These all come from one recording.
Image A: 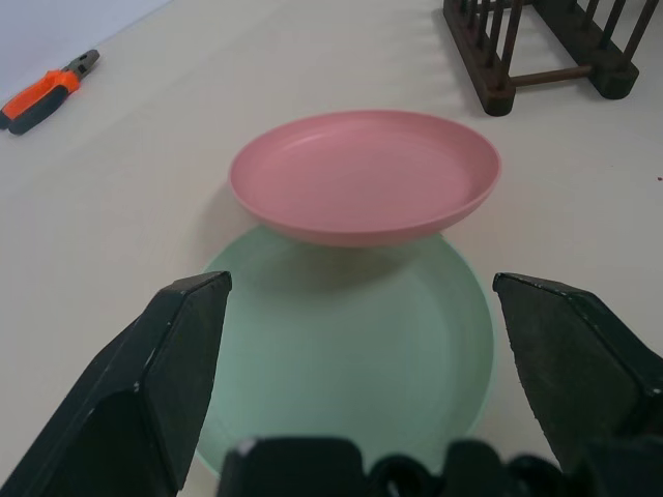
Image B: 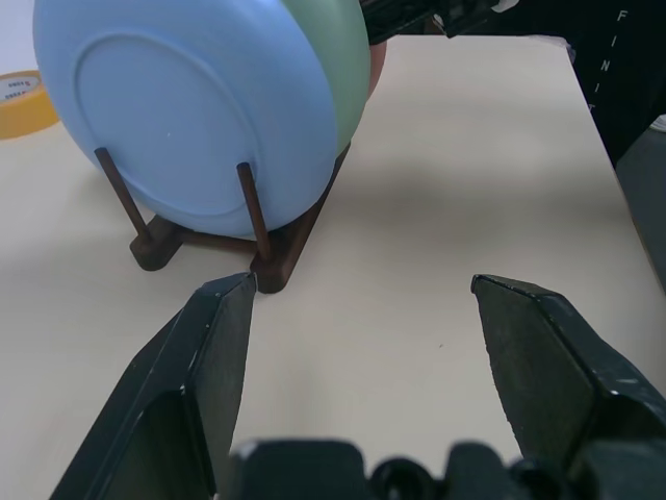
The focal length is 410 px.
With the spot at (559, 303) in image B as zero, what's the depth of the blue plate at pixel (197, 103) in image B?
4.9 inches
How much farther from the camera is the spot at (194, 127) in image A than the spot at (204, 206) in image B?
4.6 inches
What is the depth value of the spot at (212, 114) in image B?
8.0 inches
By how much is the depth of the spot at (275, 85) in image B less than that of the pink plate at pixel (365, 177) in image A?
4.1 inches
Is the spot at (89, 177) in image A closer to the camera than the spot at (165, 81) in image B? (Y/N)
N
